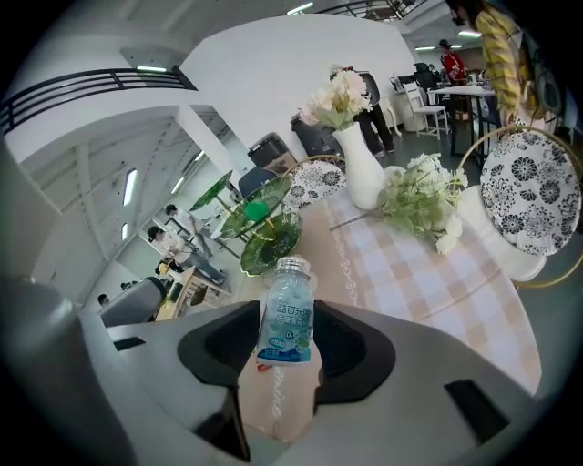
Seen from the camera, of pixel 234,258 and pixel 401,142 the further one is pixel 234,258.
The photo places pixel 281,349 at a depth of 8 centimeters.
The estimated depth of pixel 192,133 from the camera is 159 centimeters.
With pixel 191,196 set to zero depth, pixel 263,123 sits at -291 centimeters.
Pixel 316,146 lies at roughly 183 centimeters from the camera.
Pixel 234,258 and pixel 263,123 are 271 centimeters apart.
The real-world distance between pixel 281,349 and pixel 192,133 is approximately 266 centimeters.
